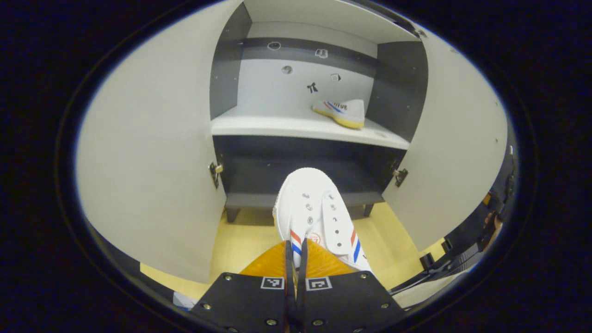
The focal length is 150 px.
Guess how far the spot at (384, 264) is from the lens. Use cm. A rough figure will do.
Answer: 18 cm
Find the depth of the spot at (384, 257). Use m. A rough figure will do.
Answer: 0.19 m
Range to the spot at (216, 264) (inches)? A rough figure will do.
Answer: 6 in
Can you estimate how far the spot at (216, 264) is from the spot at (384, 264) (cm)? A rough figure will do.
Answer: 29 cm
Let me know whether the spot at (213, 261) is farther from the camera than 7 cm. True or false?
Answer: True
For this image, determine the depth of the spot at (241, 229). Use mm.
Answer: 228 mm
